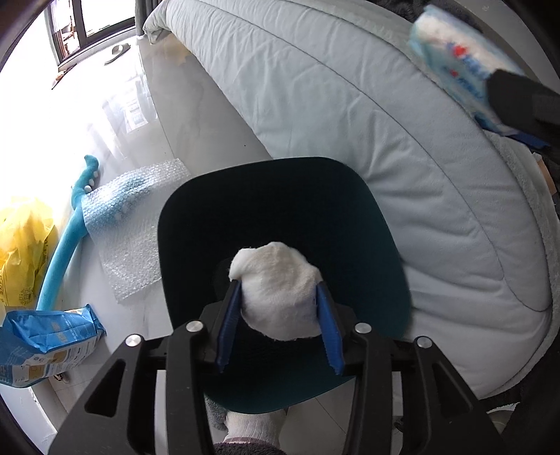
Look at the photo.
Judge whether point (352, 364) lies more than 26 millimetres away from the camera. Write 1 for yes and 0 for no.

1

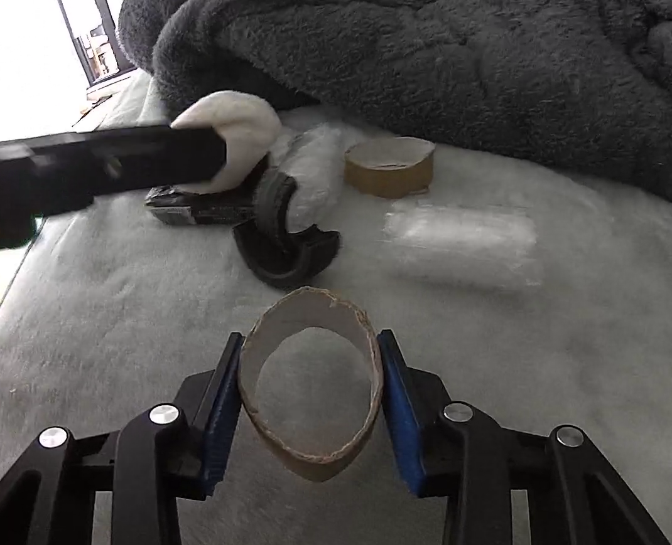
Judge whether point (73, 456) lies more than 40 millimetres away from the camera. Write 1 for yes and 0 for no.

1

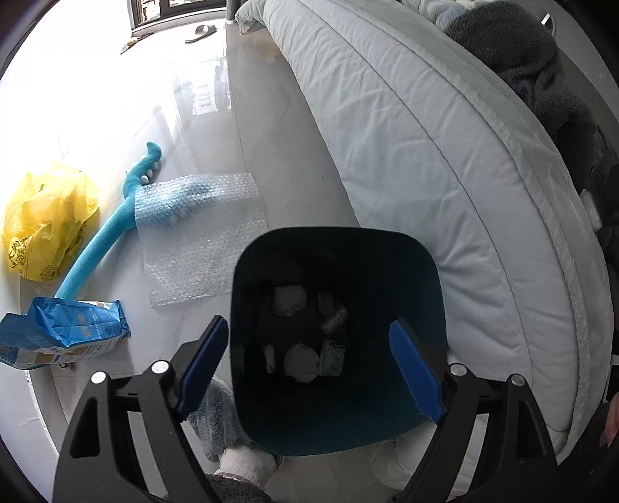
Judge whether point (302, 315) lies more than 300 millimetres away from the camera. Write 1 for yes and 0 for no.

1

